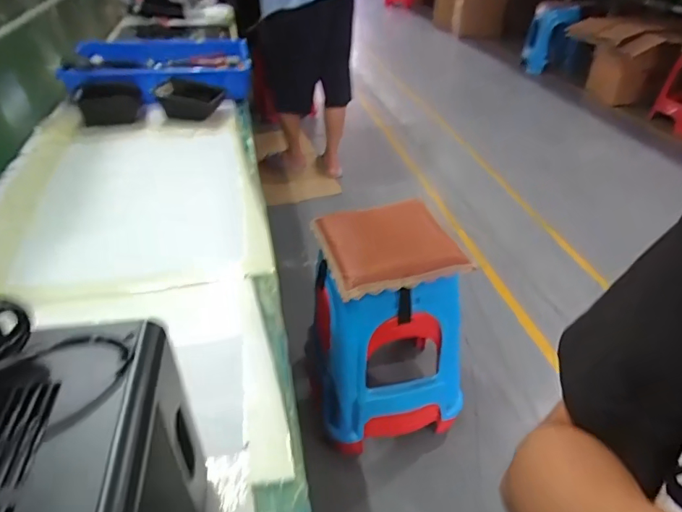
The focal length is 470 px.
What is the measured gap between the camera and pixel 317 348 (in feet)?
4.015

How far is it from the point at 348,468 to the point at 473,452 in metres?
0.335

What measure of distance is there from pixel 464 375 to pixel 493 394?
0.096 m

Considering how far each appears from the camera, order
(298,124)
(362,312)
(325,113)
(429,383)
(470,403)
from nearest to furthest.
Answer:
(362,312)
(429,383)
(470,403)
(325,113)
(298,124)

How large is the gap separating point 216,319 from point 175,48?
1.115m

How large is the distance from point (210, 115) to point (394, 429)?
888 mm

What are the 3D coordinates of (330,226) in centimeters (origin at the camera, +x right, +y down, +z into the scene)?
(-2.5, -6.7, 107.8)

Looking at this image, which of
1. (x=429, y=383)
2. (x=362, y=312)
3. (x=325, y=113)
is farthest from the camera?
(x=325, y=113)

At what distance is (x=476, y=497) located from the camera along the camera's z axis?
3.769 feet

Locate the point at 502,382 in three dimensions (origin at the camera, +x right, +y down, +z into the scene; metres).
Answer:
(0.459, 0.361, 1.323)

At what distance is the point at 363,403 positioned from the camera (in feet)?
3.659

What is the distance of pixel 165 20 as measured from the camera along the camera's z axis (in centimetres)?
192.7

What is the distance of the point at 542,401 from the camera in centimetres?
132.2

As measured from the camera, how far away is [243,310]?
1.893ft

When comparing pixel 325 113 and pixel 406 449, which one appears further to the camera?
pixel 325 113

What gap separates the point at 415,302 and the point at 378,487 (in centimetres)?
49.9

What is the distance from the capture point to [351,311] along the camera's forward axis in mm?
1031

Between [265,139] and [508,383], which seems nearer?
[508,383]

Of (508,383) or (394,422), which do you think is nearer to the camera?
(394,422)

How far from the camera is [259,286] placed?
632 mm

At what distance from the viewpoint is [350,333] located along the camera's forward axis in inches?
42.23

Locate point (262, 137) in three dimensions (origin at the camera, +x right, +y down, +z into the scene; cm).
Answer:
(-43.0, -64.5, 257.9)

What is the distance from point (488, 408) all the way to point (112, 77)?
1293 millimetres
